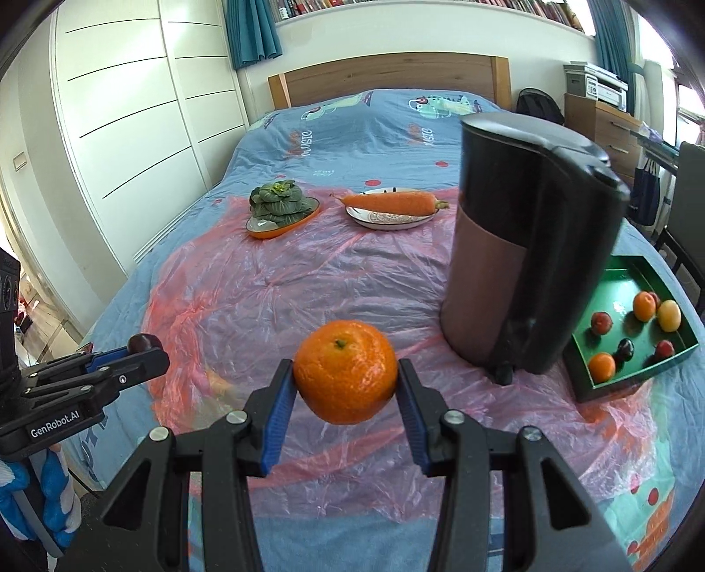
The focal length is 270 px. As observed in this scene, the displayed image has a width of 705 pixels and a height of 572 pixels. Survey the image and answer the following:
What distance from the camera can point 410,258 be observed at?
381 millimetres

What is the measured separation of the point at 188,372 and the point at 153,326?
0.148 metres

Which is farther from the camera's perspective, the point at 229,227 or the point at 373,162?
the point at 373,162

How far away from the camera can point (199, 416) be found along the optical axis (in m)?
0.260

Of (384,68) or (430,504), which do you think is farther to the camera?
(384,68)

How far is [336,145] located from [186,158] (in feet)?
2.643

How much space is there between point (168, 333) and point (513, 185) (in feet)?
1.515

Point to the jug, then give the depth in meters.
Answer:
[524,264], 0.166 meters

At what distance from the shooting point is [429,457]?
64mm

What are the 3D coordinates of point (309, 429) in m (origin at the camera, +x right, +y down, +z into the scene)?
(-0.034, 0.129, 0.238)

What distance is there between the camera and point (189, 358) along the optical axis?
32.3cm

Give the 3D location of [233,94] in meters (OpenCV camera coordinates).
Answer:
(-0.769, -1.400, 1.384)

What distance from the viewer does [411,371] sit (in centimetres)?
10.5

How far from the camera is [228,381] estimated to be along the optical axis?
11.58 inches

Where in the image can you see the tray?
(634, 374)

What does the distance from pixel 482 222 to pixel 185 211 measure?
1.407 metres

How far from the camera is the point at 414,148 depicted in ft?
2.899

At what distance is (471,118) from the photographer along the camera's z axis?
0.157 meters

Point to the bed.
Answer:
(352, 128)

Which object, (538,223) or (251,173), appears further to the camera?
(251,173)
